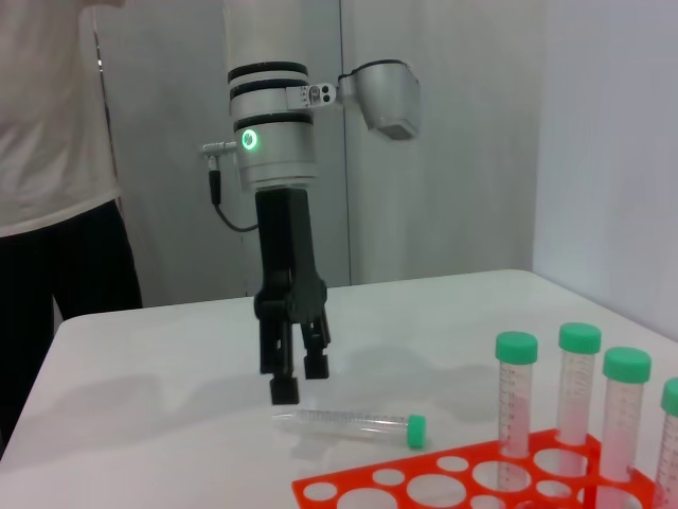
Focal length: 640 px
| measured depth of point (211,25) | 1591 mm |
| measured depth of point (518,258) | 1019 mm |
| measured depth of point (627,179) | 706 mm |
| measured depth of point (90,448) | 507 mm |
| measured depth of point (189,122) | 1655 mm |
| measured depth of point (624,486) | 235 mm |
